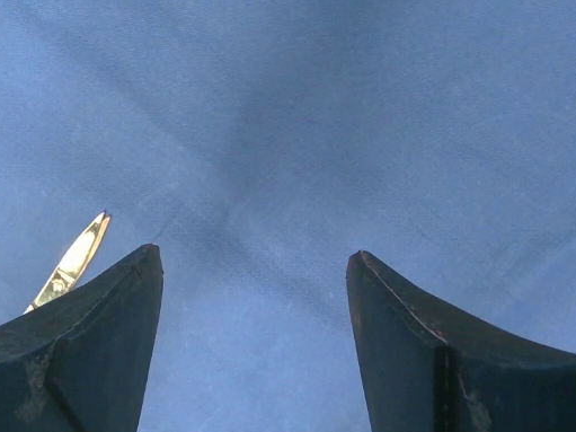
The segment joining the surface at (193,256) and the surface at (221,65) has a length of 0.083 m.
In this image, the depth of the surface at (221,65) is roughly 0.186 m.
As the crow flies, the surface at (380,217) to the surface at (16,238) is 0.161 m.
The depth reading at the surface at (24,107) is 0.191 m.
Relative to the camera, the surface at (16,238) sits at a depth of 0.212 m.
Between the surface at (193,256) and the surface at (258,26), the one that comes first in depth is the surface at (258,26).
